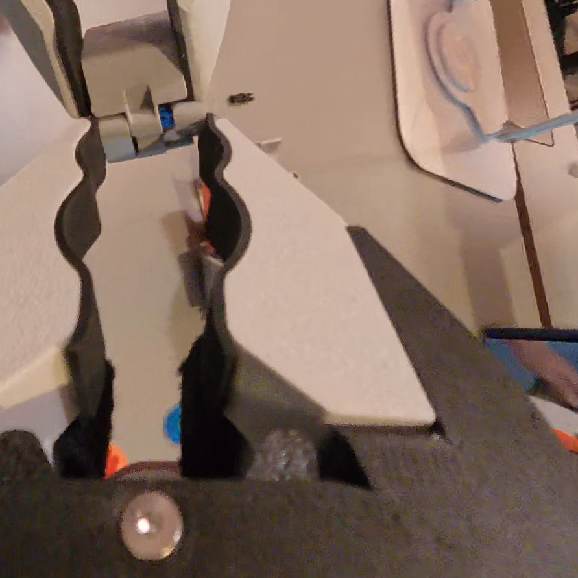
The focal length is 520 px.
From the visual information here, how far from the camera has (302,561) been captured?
56mm

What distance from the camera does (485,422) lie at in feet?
0.249

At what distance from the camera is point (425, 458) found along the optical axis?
0.232 feet

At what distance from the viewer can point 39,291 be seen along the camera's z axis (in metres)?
0.074

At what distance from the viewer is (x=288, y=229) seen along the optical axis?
0.309ft

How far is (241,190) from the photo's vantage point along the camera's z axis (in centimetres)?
10.0

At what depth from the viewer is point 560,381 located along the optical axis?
16.36 inches

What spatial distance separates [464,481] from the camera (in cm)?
7.0

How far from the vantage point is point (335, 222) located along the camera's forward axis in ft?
0.323
